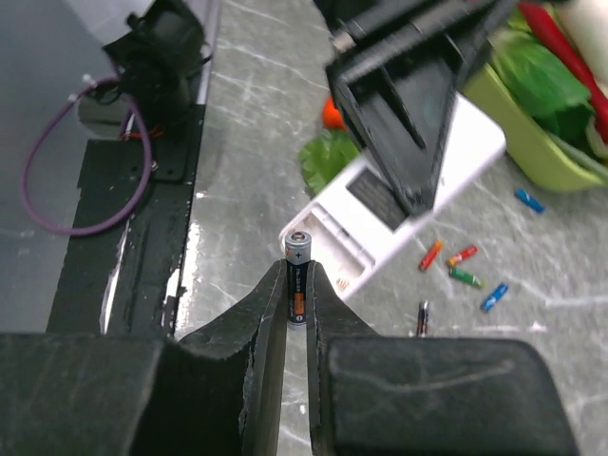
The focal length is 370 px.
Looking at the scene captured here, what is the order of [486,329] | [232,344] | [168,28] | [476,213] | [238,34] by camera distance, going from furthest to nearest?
[238,34]
[476,213]
[486,329]
[168,28]
[232,344]

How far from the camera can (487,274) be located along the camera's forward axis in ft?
1.510

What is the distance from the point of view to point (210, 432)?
0.146 ft

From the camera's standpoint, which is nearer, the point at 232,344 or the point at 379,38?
the point at 232,344

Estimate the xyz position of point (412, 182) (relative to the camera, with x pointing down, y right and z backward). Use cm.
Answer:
(-2.3, 5.3, -19.6)

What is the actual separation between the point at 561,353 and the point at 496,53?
378 millimetres

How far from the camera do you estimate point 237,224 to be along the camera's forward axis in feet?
1.426

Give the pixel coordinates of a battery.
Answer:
[296,275]

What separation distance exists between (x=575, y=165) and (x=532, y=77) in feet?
0.383

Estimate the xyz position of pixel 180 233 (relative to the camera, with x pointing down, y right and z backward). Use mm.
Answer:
(8, -147, -419)

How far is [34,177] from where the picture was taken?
414 mm

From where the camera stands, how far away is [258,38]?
1.785 ft

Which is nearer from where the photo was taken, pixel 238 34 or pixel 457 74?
pixel 457 74

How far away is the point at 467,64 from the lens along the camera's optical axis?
192 mm

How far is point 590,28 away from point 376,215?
1.286 ft

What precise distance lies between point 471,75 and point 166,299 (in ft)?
1.127

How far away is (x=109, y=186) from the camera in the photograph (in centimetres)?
42.2

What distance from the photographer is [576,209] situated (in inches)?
20.38
